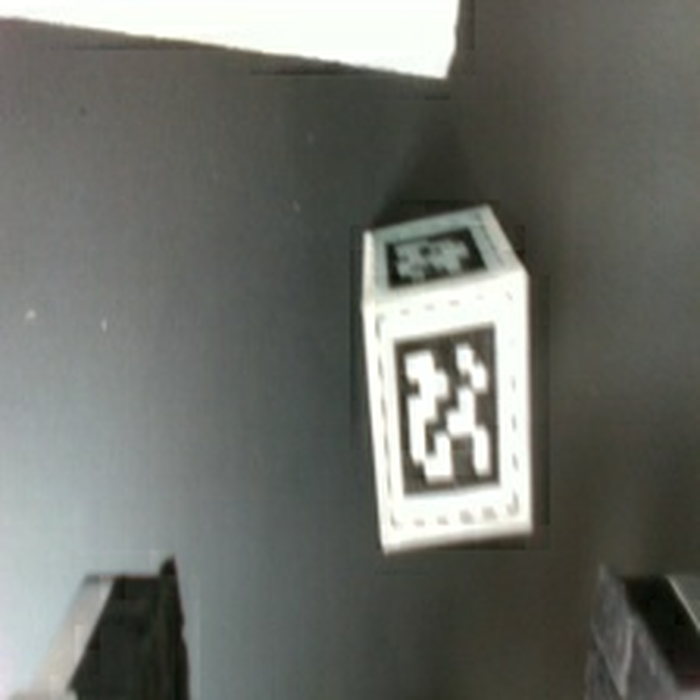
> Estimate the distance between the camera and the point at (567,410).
13 cm
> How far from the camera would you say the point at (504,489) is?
10 cm
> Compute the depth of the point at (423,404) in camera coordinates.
10 cm
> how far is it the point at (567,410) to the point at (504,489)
4 cm
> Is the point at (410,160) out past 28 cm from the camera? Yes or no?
no
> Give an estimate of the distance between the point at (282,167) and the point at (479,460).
6 cm
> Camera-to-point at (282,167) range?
12 cm
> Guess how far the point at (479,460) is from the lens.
10 cm
